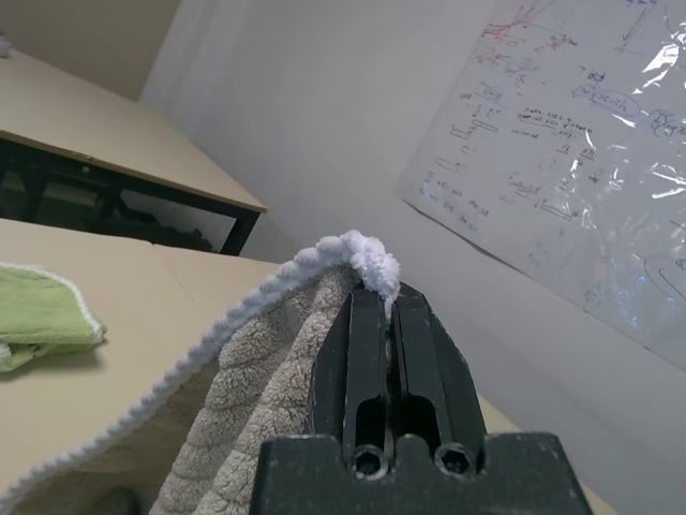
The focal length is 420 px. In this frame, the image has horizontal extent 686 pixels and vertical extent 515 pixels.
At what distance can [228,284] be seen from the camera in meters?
0.842

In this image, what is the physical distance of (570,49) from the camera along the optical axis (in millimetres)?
1337

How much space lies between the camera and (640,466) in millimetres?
1136

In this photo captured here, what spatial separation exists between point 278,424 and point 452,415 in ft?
0.185

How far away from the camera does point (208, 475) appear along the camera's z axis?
0.466ft

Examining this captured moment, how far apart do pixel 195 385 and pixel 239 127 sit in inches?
93.58

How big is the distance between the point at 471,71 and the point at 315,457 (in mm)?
1714

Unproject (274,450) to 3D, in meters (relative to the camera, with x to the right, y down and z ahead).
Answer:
(-0.010, 0.029, 0.064)

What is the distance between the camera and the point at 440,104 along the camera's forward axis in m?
1.612

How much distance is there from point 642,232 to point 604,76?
19.32 inches

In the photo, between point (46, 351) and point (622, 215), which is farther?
point (622, 215)

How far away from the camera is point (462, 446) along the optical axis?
6.8 centimetres

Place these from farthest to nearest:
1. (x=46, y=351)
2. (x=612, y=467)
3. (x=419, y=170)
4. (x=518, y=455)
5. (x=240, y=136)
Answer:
(x=240, y=136) → (x=419, y=170) → (x=612, y=467) → (x=46, y=351) → (x=518, y=455)

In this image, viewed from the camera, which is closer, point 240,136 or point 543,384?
point 543,384

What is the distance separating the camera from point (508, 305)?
1.391 meters

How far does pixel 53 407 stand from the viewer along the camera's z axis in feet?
1.281

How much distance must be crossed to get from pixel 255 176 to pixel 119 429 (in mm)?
2153

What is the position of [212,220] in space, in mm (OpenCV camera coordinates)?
(-719, -211, 2373)

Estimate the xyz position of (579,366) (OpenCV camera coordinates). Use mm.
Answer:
(711, 322, 1248)

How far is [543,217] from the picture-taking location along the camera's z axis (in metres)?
1.351

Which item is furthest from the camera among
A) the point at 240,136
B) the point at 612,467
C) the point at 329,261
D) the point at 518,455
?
the point at 240,136

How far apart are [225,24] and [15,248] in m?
2.345

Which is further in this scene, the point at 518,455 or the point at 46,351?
the point at 46,351
